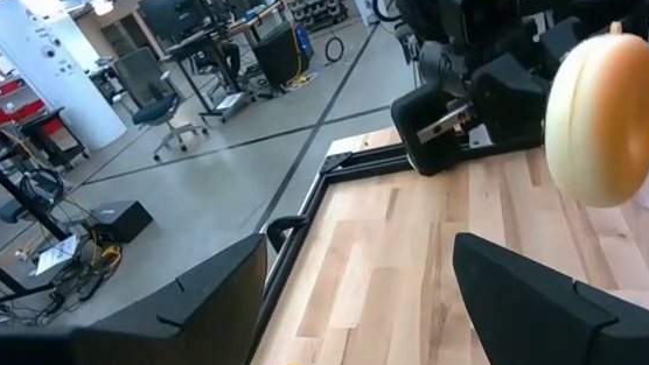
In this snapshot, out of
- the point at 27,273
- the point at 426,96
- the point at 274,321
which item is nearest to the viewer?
the point at 426,96

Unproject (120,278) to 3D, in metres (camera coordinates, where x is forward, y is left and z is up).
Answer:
(2.688, 1.450, -0.682)

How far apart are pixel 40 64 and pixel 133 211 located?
347.8cm

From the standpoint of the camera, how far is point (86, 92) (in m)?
5.419

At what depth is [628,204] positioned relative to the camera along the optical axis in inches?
17.74

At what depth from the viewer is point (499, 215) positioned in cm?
52.3

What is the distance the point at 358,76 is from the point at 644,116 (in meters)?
4.160

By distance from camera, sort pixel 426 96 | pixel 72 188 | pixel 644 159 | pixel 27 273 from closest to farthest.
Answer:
pixel 644 159 → pixel 426 96 → pixel 27 273 → pixel 72 188

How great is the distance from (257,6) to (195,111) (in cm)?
174.9

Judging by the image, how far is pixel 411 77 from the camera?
3.543 m

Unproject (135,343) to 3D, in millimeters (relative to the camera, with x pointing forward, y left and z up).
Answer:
(46, 23, -19)

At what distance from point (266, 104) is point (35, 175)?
8.000 ft

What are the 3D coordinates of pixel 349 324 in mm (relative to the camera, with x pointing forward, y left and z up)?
(479, -32, -181)

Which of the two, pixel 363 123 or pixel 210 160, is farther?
pixel 210 160

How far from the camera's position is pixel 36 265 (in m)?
3.182

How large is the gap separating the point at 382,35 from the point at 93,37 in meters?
4.178

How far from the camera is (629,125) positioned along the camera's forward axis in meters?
0.164

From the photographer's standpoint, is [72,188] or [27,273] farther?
[72,188]

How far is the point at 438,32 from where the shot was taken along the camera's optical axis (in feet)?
1.068

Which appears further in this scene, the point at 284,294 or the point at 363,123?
the point at 363,123

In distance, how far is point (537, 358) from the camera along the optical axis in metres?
0.072

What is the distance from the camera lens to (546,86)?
22.6cm

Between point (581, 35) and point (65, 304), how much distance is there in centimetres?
326.0
